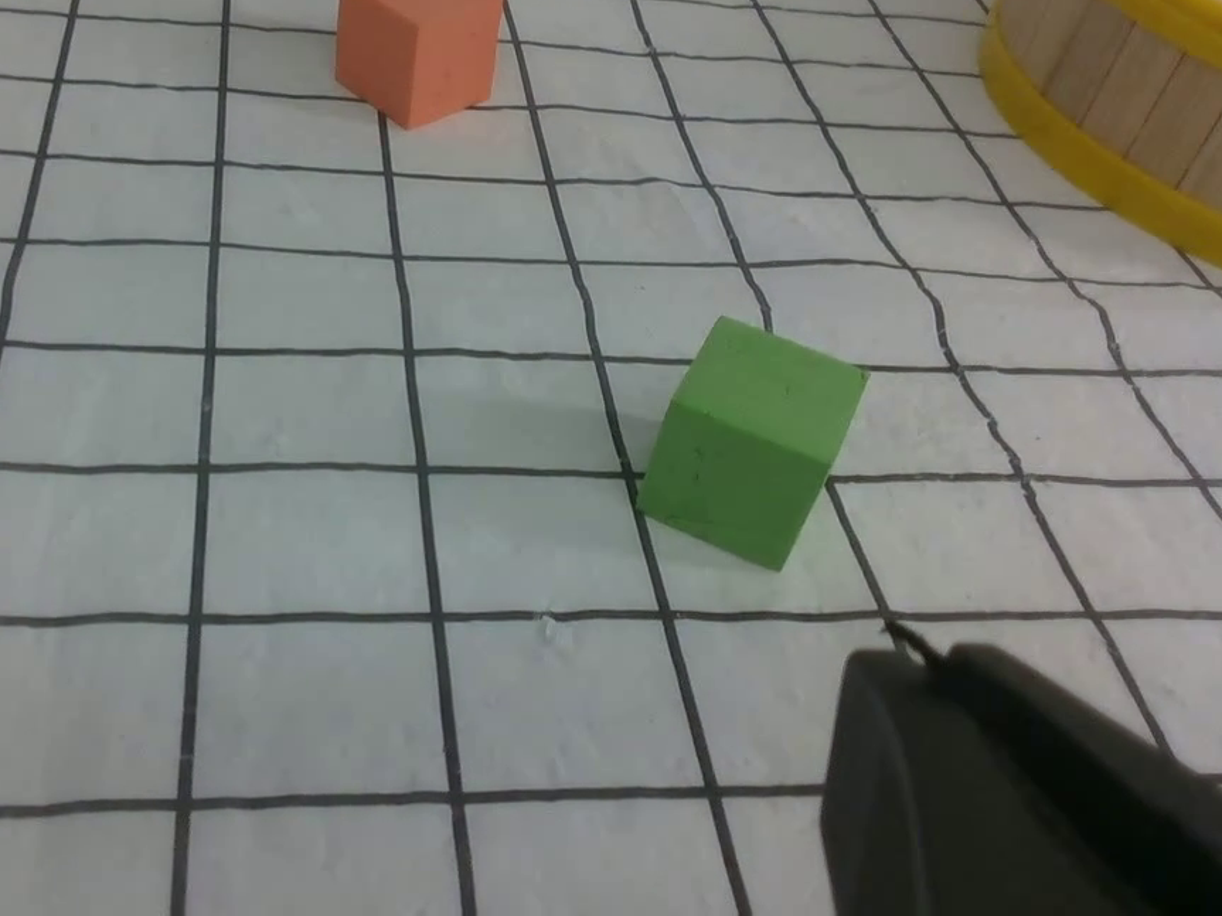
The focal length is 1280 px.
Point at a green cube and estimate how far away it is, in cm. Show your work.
Pixel: (768, 394)
Endpoints: (704, 539), (792, 343)
Apparent span = sqrt((792 - 704)^2 + (539 - 343)^2) = 215 px
Real span ≈ 4.7 cm
Depth = focal length * real span / apparent span = 1280 * 4.7 / 215 = 28.0 cm
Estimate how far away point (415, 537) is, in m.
0.271
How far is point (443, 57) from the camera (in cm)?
37.7
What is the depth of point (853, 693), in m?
0.111
